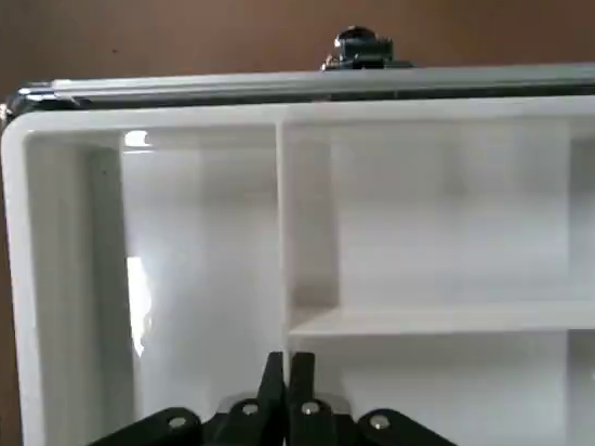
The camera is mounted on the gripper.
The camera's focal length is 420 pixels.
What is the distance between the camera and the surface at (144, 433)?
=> The surface at (144, 433) lies at roughly 9.8 cm from the camera.
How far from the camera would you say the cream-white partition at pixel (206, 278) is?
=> The z-distance from the camera to the cream-white partition at pixel (206, 278) is 16.6 cm.
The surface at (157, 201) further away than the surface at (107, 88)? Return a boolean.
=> True
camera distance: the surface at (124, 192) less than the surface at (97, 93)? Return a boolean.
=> False
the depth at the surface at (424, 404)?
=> In this image, the depth of the surface at (424, 404) is roughly 16.7 cm.
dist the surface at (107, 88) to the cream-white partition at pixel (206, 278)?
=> distance from the surface at (107, 88) to the cream-white partition at pixel (206, 278) is roughly 7.5 cm
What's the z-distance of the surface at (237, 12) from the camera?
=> The distance between the lens and the surface at (237, 12) is 26.3 cm.
